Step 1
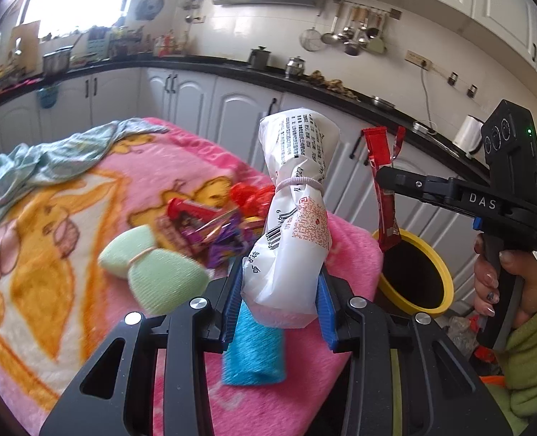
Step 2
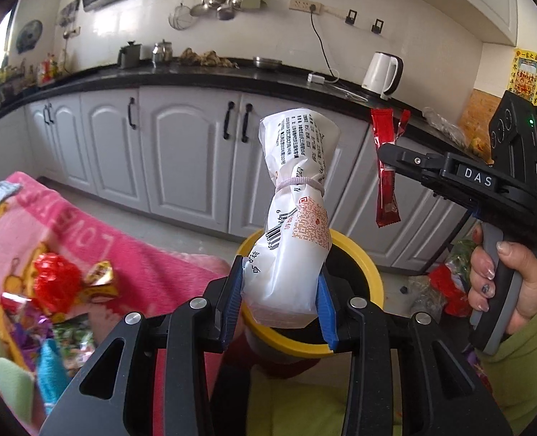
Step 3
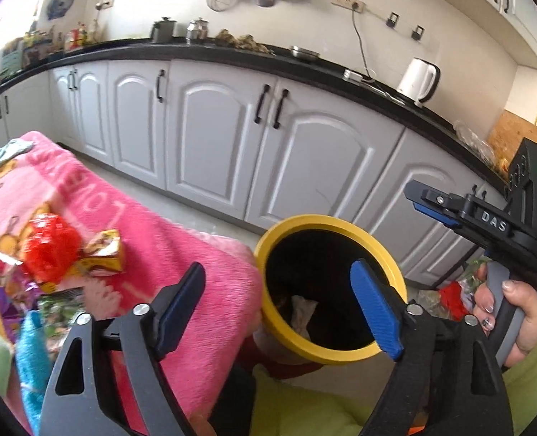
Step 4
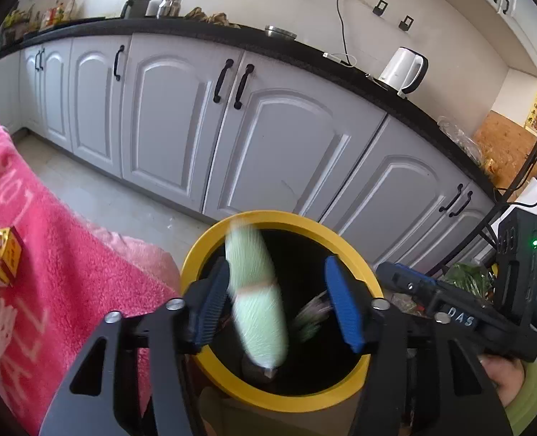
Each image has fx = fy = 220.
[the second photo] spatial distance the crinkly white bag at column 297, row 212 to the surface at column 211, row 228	89 cm
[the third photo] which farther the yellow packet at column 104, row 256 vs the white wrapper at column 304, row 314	The white wrapper
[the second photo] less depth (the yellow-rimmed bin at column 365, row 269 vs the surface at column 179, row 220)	The yellow-rimmed bin at column 365, row 269
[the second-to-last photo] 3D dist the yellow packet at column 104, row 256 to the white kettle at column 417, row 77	113 cm
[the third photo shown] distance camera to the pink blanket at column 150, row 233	23 cm
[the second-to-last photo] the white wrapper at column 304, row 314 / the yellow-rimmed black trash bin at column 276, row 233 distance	26 cm
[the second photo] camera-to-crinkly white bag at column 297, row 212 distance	11 cm
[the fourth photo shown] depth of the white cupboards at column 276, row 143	58 cm
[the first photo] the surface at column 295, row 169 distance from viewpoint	13 cm
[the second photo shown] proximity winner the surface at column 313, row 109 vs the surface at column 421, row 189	The surface at column 313, row 109
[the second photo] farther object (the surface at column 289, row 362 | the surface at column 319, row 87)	The surface at column 319, row 87
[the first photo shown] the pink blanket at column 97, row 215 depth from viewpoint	27 cm
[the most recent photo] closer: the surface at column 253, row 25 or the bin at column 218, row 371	The bin at column 218, row 371
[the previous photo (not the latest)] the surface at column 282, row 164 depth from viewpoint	71 cm
